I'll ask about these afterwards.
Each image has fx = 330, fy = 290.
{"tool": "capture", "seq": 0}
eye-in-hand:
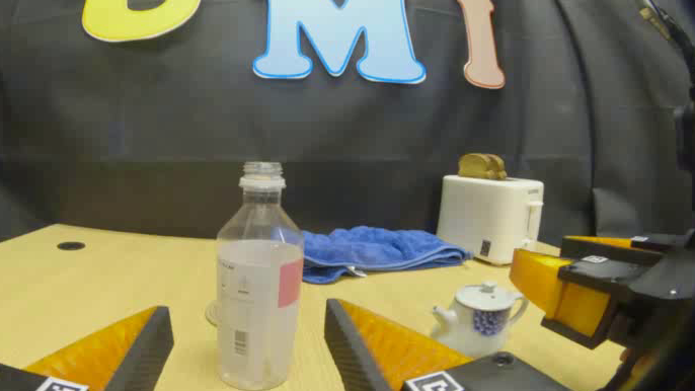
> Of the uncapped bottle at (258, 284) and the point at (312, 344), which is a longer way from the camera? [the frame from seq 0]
point at (312, 344)
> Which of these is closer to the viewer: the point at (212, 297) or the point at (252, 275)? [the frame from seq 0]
point at (252, 275)
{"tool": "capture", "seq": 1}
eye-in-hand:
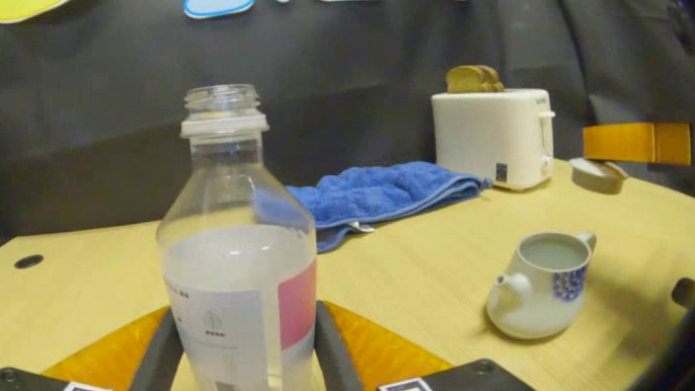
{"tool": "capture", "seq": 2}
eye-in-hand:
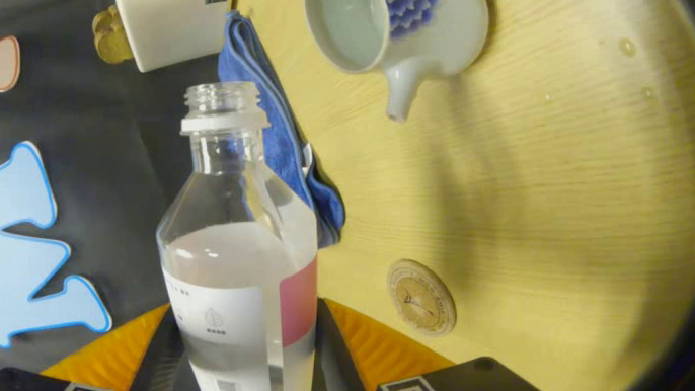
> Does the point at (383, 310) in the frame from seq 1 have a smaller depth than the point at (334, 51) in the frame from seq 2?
No.
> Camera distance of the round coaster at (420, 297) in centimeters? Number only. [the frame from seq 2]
27.9
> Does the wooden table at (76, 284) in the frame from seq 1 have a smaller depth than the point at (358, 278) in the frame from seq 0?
Yes.
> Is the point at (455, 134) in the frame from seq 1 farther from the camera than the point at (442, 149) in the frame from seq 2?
Yes.
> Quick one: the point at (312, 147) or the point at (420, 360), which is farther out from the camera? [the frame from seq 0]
point at (312, 147)
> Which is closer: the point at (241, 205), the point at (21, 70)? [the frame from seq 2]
point at (241, 205)
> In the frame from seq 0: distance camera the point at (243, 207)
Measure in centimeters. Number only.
20.4
